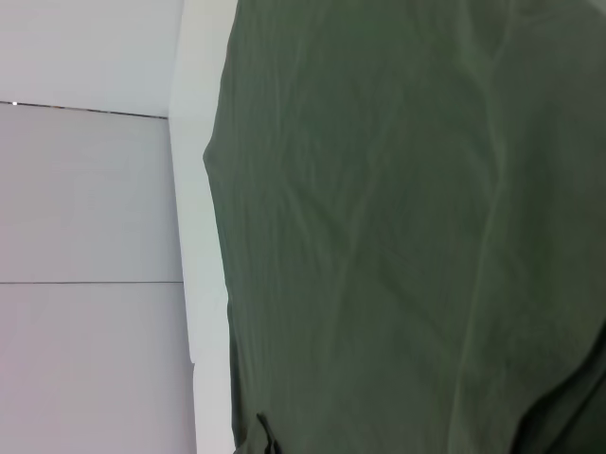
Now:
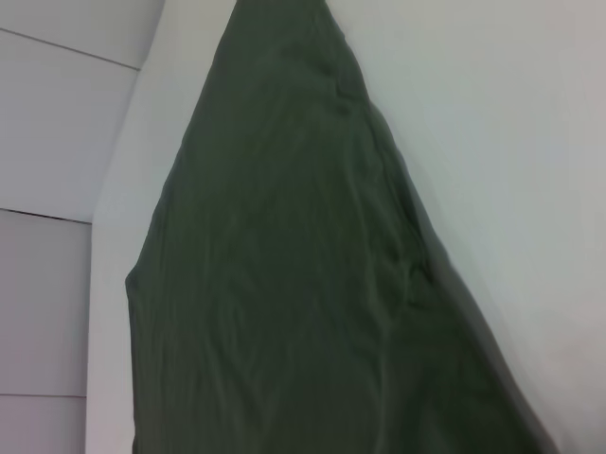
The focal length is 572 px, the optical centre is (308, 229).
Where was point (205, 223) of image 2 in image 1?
[272, 65]
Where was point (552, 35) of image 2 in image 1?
out of view
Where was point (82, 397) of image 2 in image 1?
[180, 282]
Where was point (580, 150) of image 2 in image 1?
out of view
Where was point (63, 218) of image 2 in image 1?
[141, 115]
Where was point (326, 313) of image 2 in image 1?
[411, 98]
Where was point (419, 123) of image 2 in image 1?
out of view
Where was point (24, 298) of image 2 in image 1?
[114, 193]
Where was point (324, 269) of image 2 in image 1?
[405, 48]
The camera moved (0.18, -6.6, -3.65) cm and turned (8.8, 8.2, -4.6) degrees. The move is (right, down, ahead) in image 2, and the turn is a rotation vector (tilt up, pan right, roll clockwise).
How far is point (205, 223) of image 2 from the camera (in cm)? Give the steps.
Same point in image 1: (272, 65)
Lens distortion: small
Without the rotation = (272, 65) rotated by (-8.8, -8.2, 4.6) degrees = (201, 149)
Shift in y = 149 - 223 = -74 px
Pixels from centre = 149 - 229 = -80 px
Depth = (focal length * move down - pixels from centre * move ahead) / shift = (572 * (-6.6) - (-80) * (-3.65)) / (-74) = (-3775.2 - 292) / (-74) = -4067.2 / (-74) = 55.0 cm
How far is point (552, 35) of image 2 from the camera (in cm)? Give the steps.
Same point in image 1: out of view, so can't triangulate
Depth: about 22.3 cm
